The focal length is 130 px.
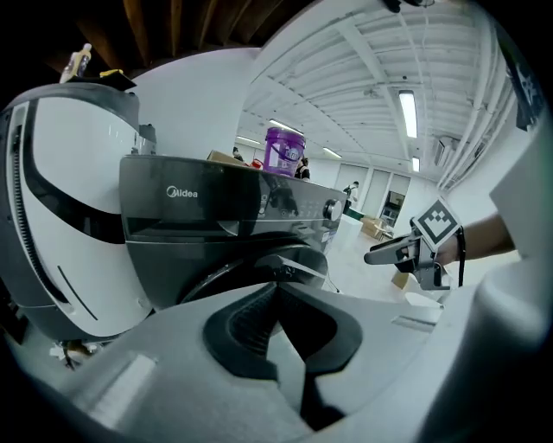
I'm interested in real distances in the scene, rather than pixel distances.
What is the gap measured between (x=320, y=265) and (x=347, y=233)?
2.612 meters

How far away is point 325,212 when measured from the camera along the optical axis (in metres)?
0.361

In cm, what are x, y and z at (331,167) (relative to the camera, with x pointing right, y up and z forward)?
(269.1, 257.1, 577.2)

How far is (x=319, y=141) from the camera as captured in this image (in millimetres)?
4395

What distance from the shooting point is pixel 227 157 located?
1065 millimetres

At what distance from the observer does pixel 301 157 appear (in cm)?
49.7

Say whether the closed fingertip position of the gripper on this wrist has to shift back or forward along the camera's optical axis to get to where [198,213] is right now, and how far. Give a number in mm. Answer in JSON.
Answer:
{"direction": "forward", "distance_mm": 78}

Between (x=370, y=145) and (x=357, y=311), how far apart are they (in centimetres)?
497.9

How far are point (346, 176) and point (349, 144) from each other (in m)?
1.960

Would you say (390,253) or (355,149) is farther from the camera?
(355,149)

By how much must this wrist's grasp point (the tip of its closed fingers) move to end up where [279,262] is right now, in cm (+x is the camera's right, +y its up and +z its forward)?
(0.0, -3.2, 14.7)

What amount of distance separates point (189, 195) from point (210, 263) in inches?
5.12

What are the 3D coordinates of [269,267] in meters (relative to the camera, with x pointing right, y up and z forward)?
(-0.013, -0.094, 0.250)

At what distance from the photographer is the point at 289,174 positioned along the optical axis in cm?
49.1

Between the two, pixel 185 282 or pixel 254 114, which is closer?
pixel 185 282

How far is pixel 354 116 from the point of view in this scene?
2196mm

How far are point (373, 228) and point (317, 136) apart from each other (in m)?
3.795

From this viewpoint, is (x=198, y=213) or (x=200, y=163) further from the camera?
(x=198, y=213)

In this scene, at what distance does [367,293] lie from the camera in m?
1.475

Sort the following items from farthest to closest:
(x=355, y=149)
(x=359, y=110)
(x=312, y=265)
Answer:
(x=355, y=149) → (x=359, y=110) → (x=312, y=265)

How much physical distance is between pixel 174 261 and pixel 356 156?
6207mm

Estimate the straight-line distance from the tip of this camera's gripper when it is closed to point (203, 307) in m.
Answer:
0.068

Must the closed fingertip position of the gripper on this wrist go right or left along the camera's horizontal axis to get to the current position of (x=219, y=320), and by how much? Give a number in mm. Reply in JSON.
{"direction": "left", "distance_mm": 38}

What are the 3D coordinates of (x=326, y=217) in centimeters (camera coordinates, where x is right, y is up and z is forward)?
(15.1, 0.9, 37.5)

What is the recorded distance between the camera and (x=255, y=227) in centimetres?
24.9

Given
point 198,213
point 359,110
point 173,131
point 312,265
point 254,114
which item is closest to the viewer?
point 198,213

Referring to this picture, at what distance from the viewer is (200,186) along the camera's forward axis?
0.176 metres
